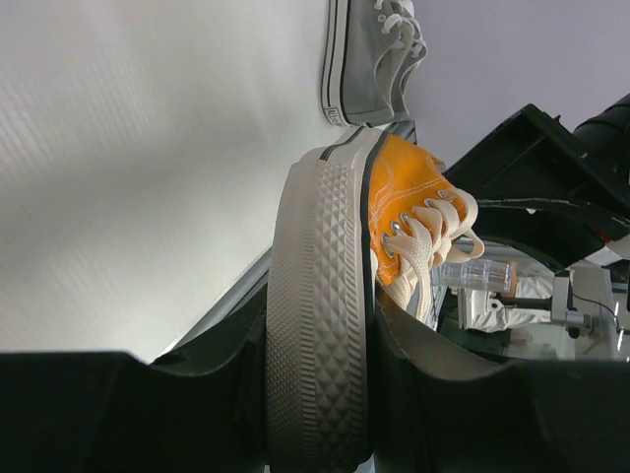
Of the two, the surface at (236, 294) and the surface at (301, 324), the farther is the surface at (236, 294).
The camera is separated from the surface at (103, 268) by 9 in.
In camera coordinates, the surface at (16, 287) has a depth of 7 in.
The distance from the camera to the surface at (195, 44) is 11 in.
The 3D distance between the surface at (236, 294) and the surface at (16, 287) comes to 7 in.
